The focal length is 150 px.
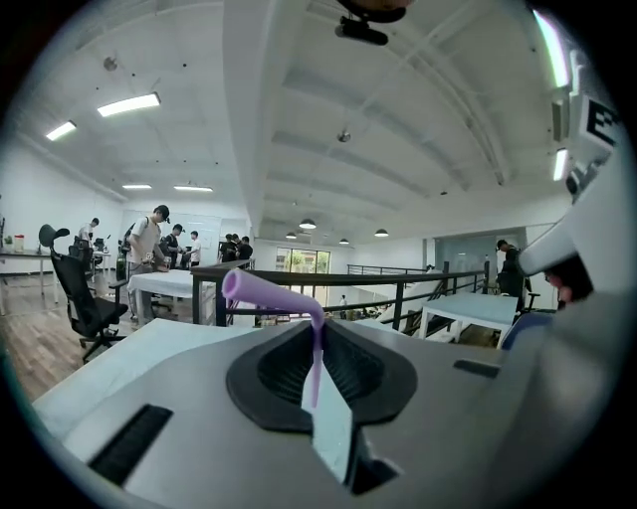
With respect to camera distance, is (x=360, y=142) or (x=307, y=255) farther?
(x=307, y=255)

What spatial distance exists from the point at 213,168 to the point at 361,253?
6628 millimetres

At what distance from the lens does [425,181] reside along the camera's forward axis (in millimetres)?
3764

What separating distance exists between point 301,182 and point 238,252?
2.767m

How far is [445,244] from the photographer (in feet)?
15.123

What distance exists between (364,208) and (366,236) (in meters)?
1.431

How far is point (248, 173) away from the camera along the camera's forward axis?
66.15 inches

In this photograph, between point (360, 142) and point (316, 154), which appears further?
point (316, 154)

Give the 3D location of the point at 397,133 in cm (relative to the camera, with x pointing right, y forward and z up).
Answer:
(155.4, 227.2, 229.4)

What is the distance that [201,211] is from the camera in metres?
3.947

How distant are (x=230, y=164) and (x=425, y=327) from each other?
5.083 meters

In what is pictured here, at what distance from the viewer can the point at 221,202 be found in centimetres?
425.3

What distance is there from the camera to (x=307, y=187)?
4669 millimetres

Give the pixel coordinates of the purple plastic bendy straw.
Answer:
(271,292)

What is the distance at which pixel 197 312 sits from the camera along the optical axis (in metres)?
0.688

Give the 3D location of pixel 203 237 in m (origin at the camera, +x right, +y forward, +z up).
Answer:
(-3.470, 3.927, 0.434)

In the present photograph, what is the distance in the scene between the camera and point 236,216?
445.0 centimetres
